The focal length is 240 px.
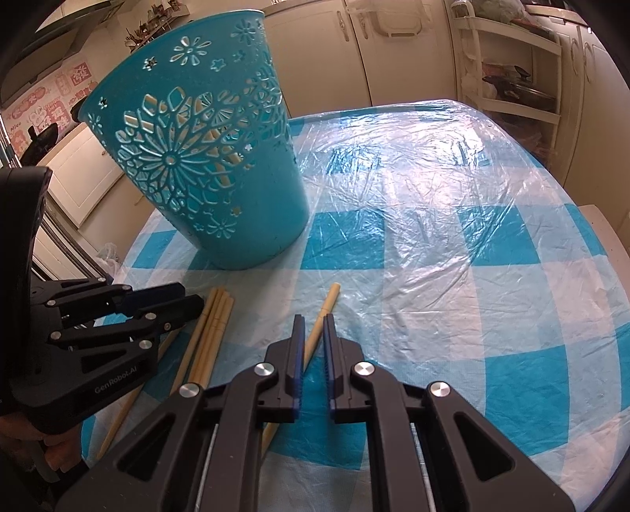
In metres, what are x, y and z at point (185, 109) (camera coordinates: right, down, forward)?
(-0.058, -0.068, 0.080)

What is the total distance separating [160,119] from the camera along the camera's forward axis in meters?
0.078

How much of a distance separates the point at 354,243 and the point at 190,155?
0.374ft

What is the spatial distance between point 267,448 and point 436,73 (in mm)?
1083

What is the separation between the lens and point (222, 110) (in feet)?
0.298

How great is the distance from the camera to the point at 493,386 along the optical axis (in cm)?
8.0

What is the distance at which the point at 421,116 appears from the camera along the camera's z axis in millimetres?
255

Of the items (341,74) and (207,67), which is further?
(341,74)

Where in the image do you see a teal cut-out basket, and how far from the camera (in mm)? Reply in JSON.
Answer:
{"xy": [205, 166], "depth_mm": 106}

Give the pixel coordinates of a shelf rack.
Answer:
(512, 79)

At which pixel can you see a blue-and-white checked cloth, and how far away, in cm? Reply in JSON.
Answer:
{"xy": [433, 244], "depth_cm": 14.1}

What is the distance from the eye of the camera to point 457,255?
13.1cm

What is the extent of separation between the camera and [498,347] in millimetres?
91

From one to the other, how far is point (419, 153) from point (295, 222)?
14.7 centimetres

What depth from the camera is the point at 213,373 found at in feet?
0.417

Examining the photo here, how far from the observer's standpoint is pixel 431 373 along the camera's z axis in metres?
0.097

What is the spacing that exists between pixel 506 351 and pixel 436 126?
26.1cm

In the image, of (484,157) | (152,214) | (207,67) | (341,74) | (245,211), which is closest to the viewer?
(207,67)

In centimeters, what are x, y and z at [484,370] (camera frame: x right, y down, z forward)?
(8.1, 5.1, 8.7)

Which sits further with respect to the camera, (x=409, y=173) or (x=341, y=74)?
(x=341, y=74)
